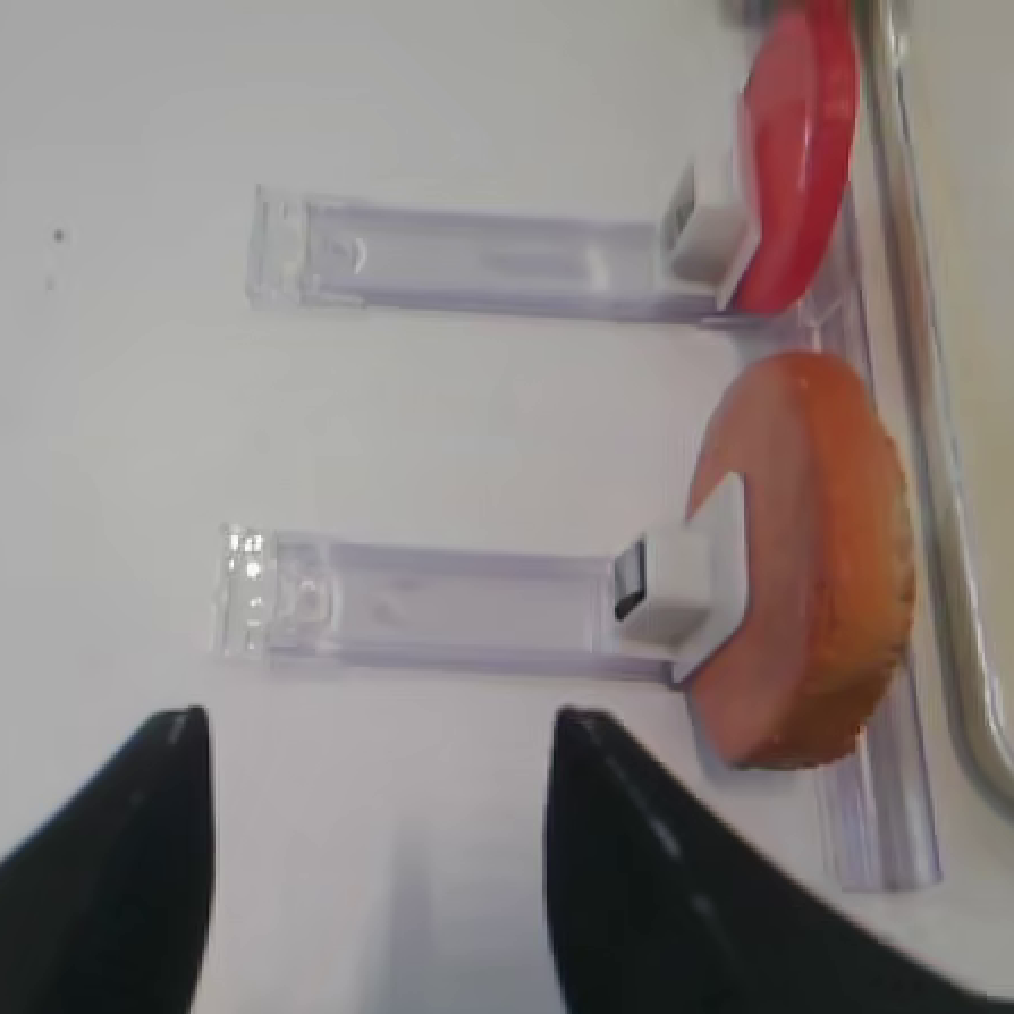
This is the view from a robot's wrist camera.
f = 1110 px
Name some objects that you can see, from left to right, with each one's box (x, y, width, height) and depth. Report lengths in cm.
- clear plastic rail: [220, 529, 451, 154]; 30.5 cm
- clear plastic rail: [247, 188, 504, 136]; 34.9 cm
- orange round sponge: [690, 352, 226, 417]; 21.3 cm
- red round disc: [733, 0, 127, 313]; 29.3 cm
- clear plastic rail: [774, 197, 167, 695]; 29.0 cm

